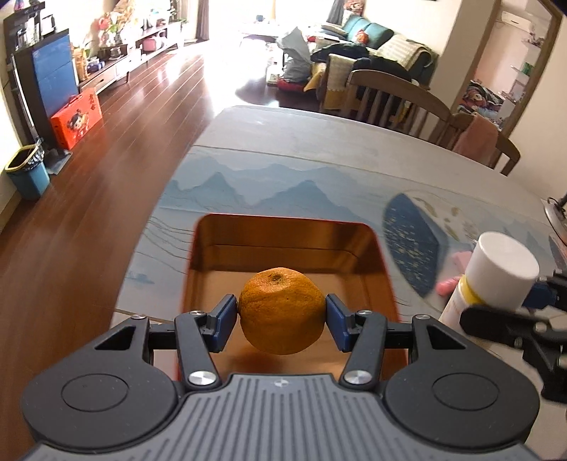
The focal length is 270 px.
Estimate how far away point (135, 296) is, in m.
0.249
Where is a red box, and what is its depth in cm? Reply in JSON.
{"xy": [81, 114], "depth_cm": 143.9}
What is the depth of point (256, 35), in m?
2.374
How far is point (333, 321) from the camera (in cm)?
12.4
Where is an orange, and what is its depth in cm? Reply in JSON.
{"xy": [280, 304], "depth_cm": 13.5}
